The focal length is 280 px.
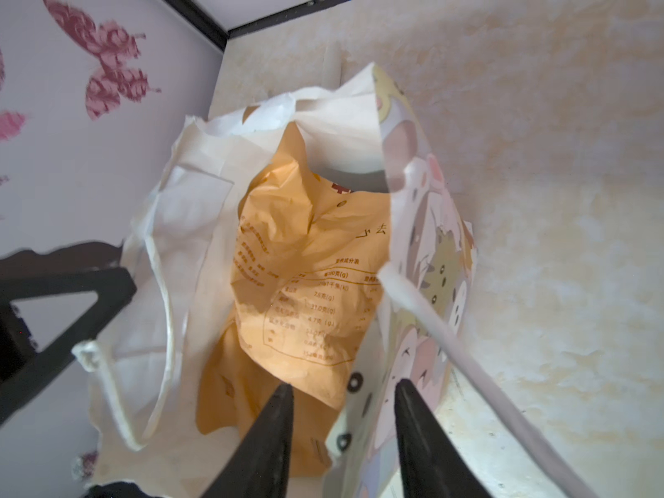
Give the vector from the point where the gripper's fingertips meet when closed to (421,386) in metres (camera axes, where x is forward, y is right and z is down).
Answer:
(0.058, 0.047, 0.024)

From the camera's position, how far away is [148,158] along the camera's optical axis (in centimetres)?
60.6

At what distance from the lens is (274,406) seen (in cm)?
8.2

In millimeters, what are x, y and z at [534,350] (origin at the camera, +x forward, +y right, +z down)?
(260, 191, 89)

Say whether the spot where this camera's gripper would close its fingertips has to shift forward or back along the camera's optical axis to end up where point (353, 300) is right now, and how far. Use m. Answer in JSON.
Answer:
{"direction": "forward", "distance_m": 0.048}

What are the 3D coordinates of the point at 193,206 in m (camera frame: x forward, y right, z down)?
(0.182, -0.089, -0.026)

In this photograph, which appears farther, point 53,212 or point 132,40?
point 132,40

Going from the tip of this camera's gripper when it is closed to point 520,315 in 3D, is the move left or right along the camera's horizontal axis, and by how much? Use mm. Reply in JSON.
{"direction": "right", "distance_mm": 182}

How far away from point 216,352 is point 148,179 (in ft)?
1.796

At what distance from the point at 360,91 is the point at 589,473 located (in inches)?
13.09

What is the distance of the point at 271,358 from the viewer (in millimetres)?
156

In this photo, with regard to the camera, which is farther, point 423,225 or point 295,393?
point 295,393

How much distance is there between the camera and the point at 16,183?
1.528 feet

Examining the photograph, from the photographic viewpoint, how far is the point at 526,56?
0.293m

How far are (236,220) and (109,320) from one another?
0.300 feet

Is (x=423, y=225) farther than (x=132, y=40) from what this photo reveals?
No

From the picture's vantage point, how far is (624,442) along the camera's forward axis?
0.222 m

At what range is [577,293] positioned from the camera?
9.74 inches

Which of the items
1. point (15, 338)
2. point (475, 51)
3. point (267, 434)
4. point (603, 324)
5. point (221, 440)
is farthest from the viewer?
point (475, 51)

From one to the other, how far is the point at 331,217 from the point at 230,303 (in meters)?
0.108

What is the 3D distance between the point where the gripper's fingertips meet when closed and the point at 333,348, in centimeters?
5.0

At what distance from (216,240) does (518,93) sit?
339 millimetres

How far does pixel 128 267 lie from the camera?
0.167m

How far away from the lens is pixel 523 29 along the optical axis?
0.976 ft

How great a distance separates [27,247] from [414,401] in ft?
2.226

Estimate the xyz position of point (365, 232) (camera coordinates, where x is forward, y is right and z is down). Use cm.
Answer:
(15.9, 1.9, -0.9)

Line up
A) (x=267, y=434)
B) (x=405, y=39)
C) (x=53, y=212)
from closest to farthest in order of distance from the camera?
(x=267, y=434) < (x=405, y=39) < (x=53, y=212)
